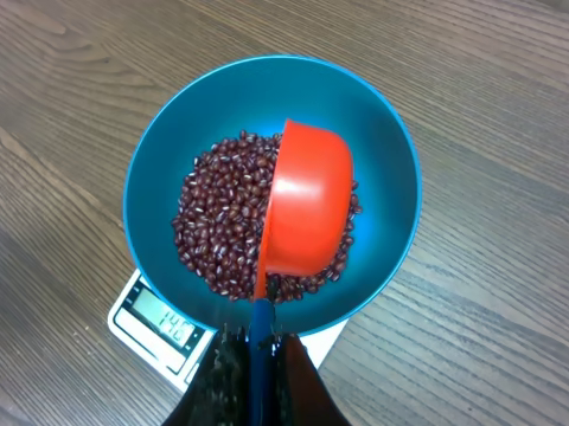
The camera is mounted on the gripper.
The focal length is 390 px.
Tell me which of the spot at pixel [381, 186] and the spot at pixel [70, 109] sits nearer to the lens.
The spot at pixel [381, 186] is closer.

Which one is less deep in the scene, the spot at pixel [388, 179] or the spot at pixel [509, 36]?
The spot at pixel [388, 179] is closer to the camera.

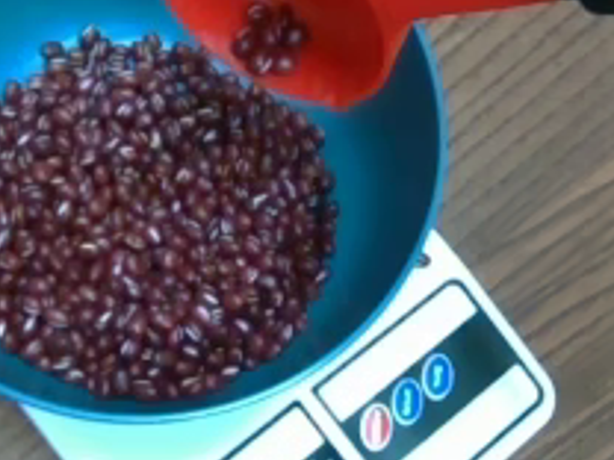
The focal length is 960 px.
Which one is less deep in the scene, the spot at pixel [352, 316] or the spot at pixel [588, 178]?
The spot at pixel [352, 316] is closer to the camera.

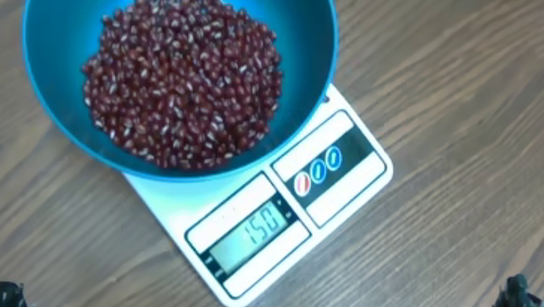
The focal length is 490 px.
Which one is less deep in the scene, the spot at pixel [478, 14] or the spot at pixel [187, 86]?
The spot at pixel [187, 86] is closer to the camera.

